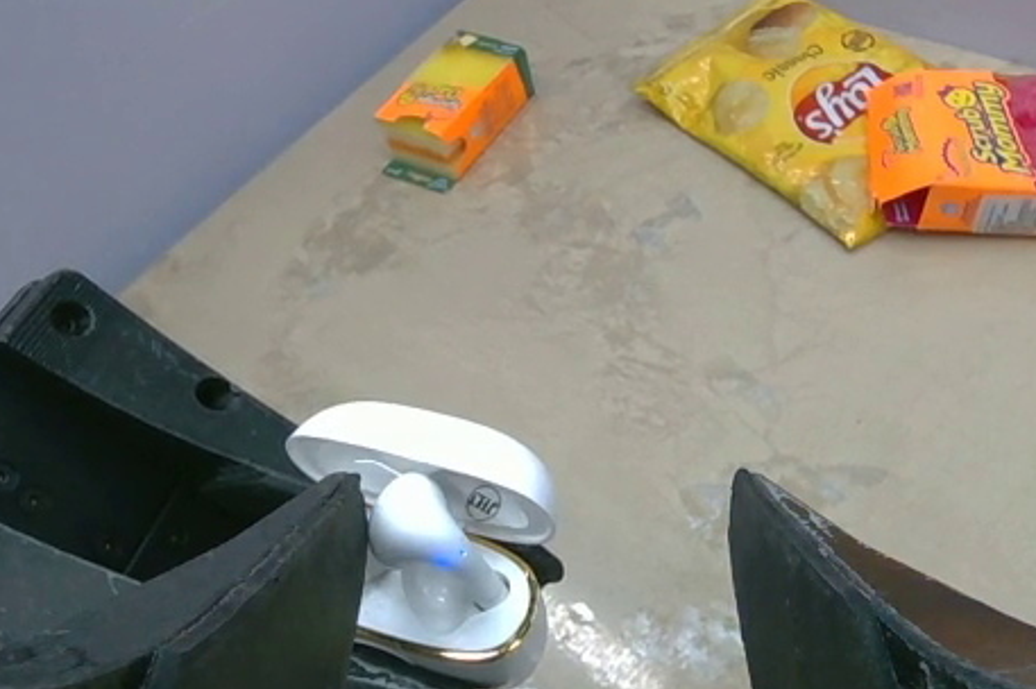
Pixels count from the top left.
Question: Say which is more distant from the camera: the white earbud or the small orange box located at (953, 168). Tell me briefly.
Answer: Probably the small orange box.

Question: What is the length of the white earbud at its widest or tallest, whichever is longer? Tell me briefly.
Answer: Maybe 0.027 m.

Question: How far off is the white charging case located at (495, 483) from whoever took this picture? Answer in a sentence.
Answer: The depth is 0.151 m.

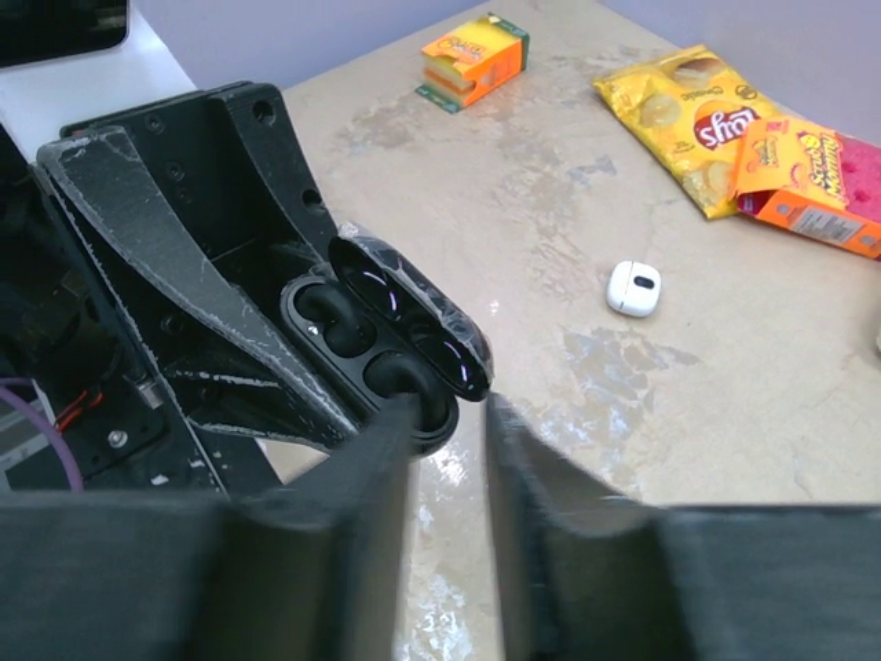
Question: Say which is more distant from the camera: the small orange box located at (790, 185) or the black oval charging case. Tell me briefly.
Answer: Probably the small orange box.

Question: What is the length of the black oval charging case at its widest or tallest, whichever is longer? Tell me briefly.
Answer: Maybe 0.062 m.

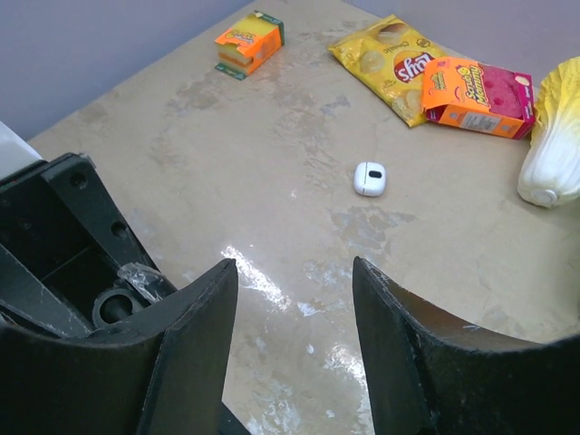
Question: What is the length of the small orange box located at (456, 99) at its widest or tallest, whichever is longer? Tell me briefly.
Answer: Maybe 0.165 m.

